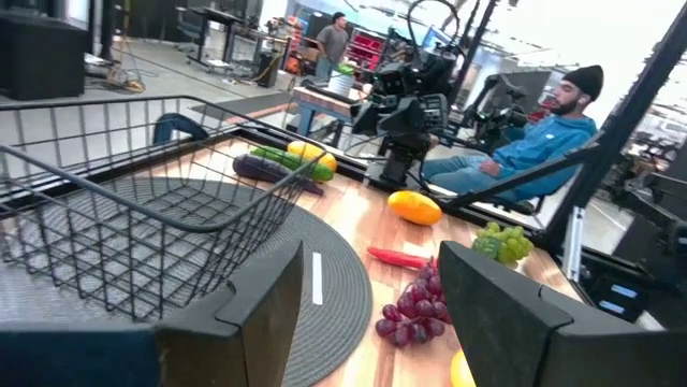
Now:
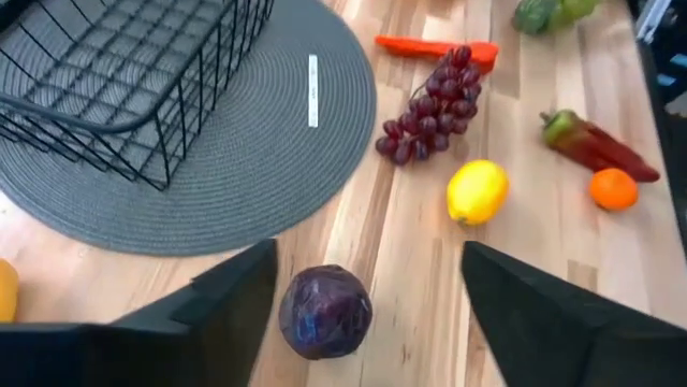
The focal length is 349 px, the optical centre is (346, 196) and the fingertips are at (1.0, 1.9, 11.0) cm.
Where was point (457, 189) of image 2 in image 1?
[459, 370]
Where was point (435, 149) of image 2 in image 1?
[432, 333]
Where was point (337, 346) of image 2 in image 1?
out of view
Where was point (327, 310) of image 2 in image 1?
out of view
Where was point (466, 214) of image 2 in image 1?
out of view
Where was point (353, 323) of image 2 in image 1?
out of view
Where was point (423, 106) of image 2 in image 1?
[418, 293]
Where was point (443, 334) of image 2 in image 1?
out of view
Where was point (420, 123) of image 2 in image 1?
[417, 305]
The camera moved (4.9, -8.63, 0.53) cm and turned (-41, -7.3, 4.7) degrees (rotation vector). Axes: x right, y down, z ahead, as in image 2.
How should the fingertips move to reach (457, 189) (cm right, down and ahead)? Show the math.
In image 1: (459, 370)
Lens distortion: small
Without the rotation = (459, 370) rotated by (41, 7.3, -4.7) degrees = (505, 96)
Shift in y = 96 − 189 = -93 px
Pixels from centre = 96 − 196 = -100 px
Depth = (focal length × move down − pixels from centre × move ahead) ÷ shift = (349 × (-8.63) − (-100) × 0.53) ÷ (-93) = (-3011.87 − (-53)) ÷ (-93) = -2958.87 ÷ (-93) = 31.8 cm
Right of the camera = (x − centre x) × depth ÷ focal length = (457 − 346) × 31.8 ÷ 349 = 10.1 cm
Down from the camera = (y − centre y) × depth ÷ focal length = (189 − 196) × 31.8 ÷ 349 = -0.6 cm
Offset = (right, down, depth) − fingertips = (10.1, -0.6, 31.8) − (1.0, 1.9, 11.0) = (9.1, -2.5, 20.8) cm
Between the fingers? no
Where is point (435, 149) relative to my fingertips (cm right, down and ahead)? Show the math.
In image 1: (432, 333)
Lens distortion: small
Without the rotation = (432, 333) rotated by (41, 7.3, -4.7) degrees = (483, 62)
Shift in y = 62 − 149 = -87 px
Pixels from centre = 62 − 196 = -134 px
Depth = (focal length × move down − pixels from centre × move ahead) ÷ shift = (349 × (-8.63) − (-134) × 0.53) ÷ (-87) = (-3011.87 − (-71.02)) ÷ (-87) = -2940.85 ÷ (-87) = 33.8 cm
Right of the camera = (x − centre x) × depth ÷ focal length = (435 − 346) × 33.8 ÷ 349 = 8.6 cm
Down from the camera = (y − centre y) × depth ÷ focal length = (149 − 196) × 33.8 ÷ 349 = -4.6 cm
Offset = (right, down, depth) − fingertips = (8.6, -4.6, 33.8) − (1.0, 1.9, 11.0) = (7.6, -6.5, 22.8) cm
Between the fingers? no
